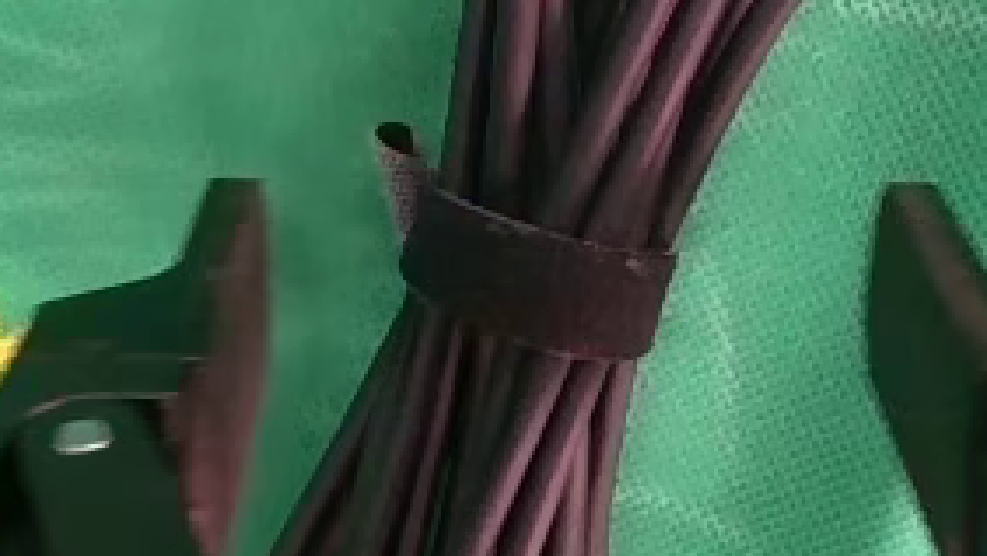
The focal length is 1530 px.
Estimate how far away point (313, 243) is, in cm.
17.8
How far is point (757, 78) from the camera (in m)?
0.177
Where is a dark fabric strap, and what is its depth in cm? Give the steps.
Pixel: (530, 281)
Endpoints: (394, 208), (657, 330)
Size in pixels = sqrt((657 - 394)^2 + (330 - 208)^2) = 290 px
Actual size ≈ 3.0 cm
Distance from the camera = focal length * actual size / size in pixels = 1530 * 3.0 / 290 = 15.8 cm
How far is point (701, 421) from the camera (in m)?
0.186
